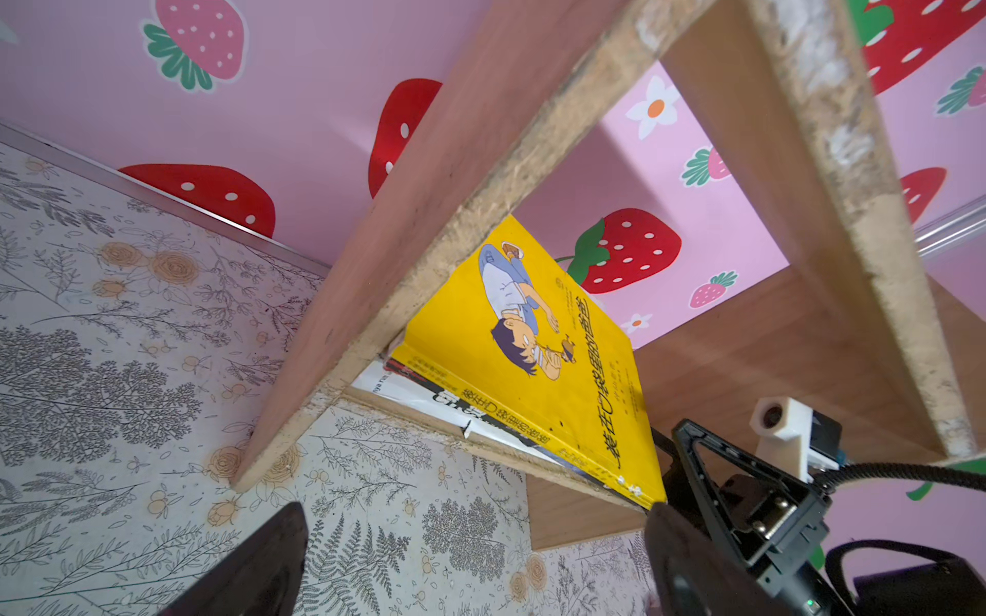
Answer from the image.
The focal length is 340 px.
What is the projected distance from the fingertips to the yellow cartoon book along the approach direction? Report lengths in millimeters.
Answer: 118 millimeters
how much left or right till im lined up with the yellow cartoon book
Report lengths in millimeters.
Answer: 22 millimeters to the right
